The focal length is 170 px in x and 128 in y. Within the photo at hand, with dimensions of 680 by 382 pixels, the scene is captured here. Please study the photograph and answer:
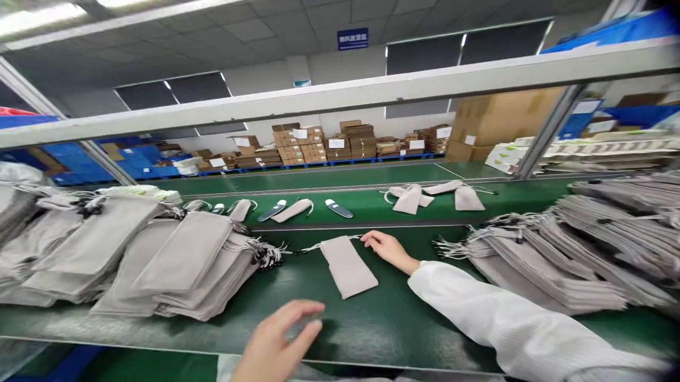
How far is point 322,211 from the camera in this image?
676 millimetres

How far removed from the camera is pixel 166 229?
35.9 centimetres

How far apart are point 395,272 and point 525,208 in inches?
24.64

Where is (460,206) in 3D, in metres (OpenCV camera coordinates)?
(0.456, 0.071, 0.613)

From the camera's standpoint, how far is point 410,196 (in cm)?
65.9

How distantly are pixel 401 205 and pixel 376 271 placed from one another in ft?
1.115

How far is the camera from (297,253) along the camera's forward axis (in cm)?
47.4

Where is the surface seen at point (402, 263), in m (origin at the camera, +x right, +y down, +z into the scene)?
(0.147, 0.211, 0.372)

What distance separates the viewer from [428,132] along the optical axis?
404.5 cm

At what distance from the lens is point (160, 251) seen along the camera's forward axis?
32.0cm

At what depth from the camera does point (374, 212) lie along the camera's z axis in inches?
24.60

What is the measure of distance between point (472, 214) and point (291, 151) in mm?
3482

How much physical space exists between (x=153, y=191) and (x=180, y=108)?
869mm

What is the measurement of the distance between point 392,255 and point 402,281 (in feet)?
0.229

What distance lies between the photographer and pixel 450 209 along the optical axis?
2.045 feet

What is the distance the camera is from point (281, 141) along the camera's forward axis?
3399mm

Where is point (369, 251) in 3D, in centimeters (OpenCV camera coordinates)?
(8.9, 21.2, 45.1)

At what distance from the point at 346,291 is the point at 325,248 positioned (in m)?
0.148
